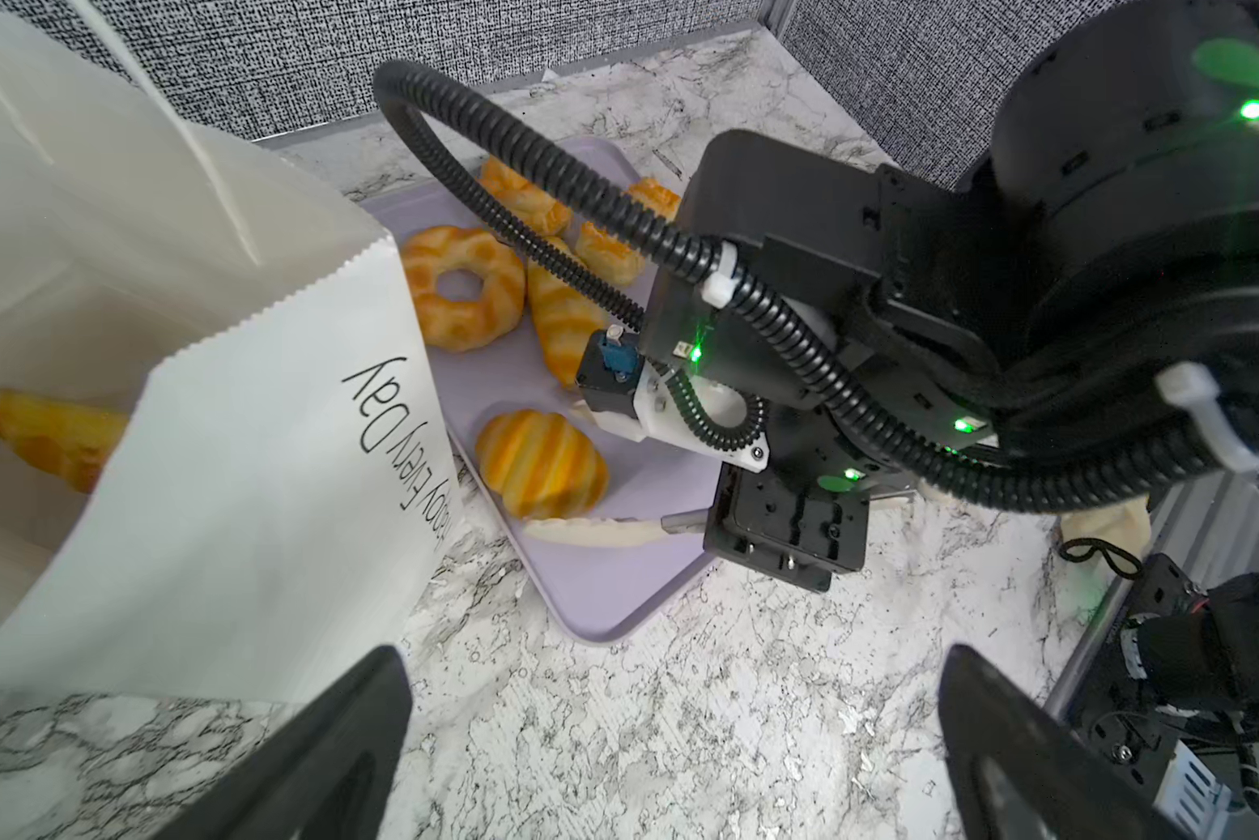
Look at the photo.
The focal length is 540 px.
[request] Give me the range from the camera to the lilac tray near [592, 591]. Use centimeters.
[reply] That's 36.4 cm.
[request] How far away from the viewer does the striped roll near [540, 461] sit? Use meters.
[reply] I'd say 0.358 m.
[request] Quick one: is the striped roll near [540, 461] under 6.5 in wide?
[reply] yes
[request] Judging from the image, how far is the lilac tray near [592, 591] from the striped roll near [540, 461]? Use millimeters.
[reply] Close to 89 mm.
